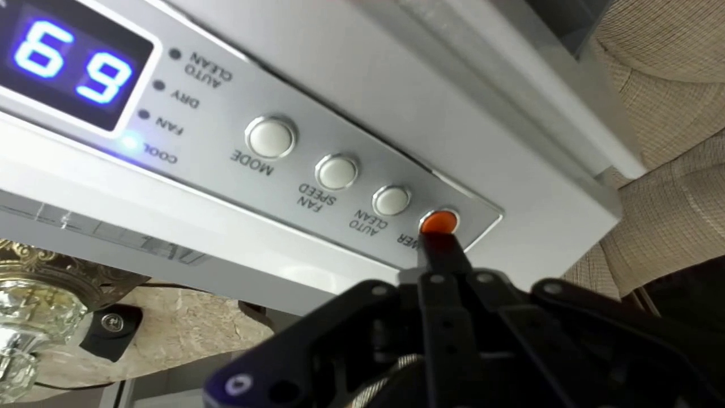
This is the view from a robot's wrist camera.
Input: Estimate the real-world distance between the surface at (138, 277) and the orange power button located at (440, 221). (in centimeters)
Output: 56.8 cm
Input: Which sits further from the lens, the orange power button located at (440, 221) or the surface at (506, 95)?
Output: The orange power button located at (440, 221)
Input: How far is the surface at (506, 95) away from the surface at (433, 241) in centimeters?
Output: 5.8 cm
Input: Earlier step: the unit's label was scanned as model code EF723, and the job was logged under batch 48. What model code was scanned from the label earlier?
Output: The scanned model code was EF723.
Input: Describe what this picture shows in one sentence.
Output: A black gripper is touching an orange button on the control panel of a white appliance, which has a lit blue digital display and a row of round white buttons, with beige fabric and a glass ornament nearby.
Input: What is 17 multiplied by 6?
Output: 17 multiplied by 6 is 102.
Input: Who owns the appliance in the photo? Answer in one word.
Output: Unknown
